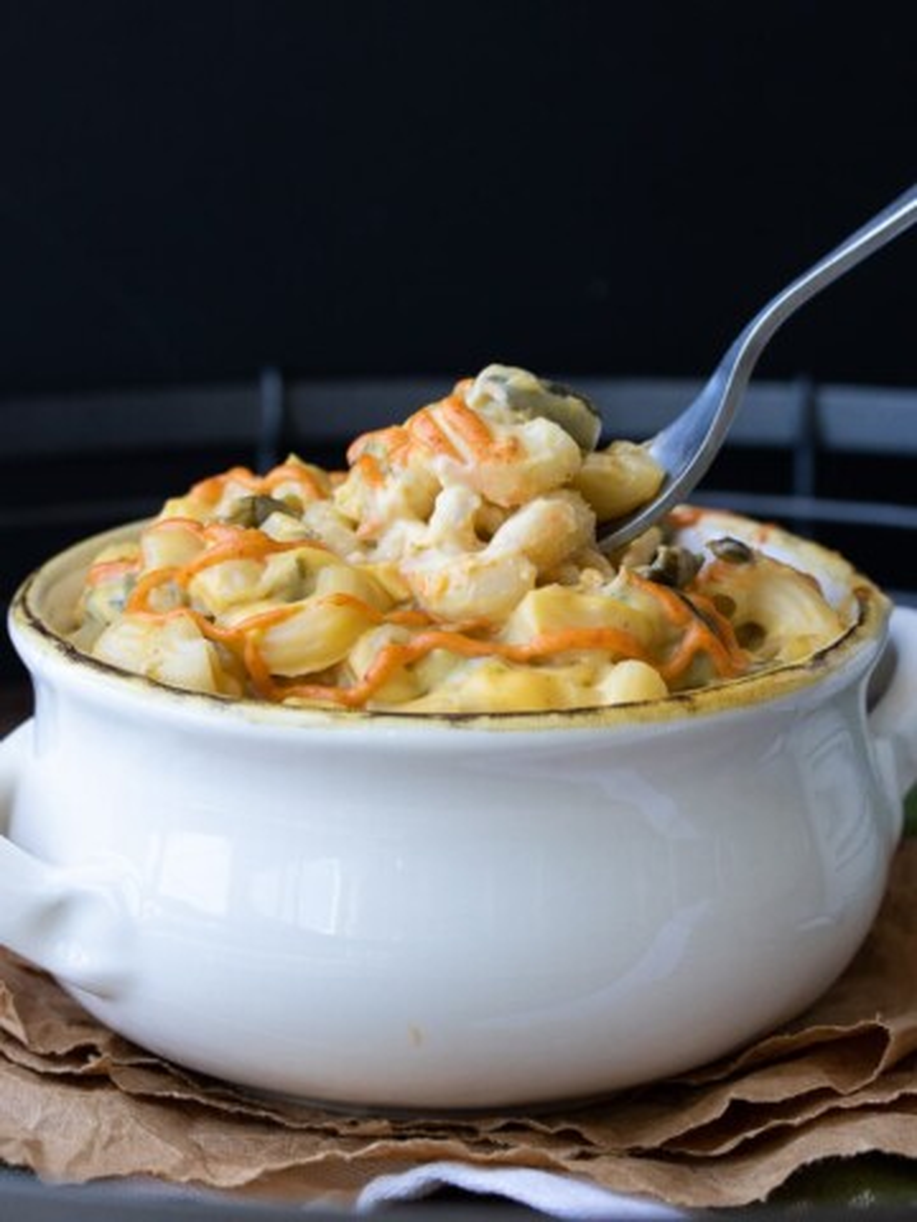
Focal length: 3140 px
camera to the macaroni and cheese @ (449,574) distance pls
Approx. 423 millimetres
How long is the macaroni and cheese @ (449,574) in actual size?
Approx. 98 millimetres
